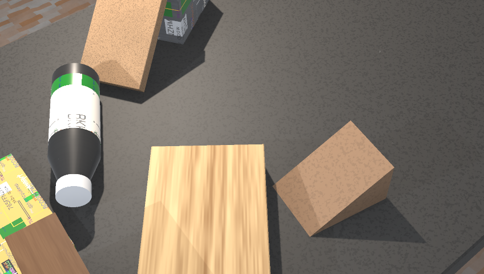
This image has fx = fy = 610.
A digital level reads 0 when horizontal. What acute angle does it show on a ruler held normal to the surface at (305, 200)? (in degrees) 61
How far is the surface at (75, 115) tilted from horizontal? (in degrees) 13
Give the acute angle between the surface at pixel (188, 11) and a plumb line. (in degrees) 0
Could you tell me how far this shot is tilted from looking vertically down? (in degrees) 41
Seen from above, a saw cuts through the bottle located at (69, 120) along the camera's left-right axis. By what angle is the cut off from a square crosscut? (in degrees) 8
